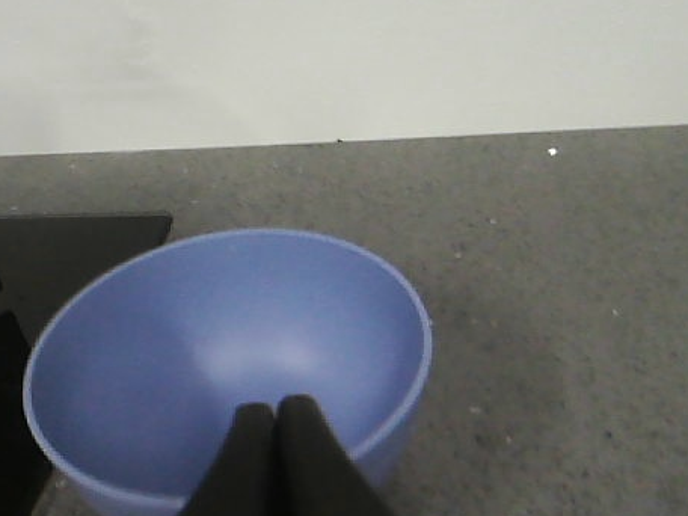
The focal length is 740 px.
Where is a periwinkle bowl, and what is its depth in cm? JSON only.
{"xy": [230, 362], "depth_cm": 34.5}
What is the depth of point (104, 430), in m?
0.30
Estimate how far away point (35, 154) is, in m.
0.59
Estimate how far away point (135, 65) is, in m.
0.55
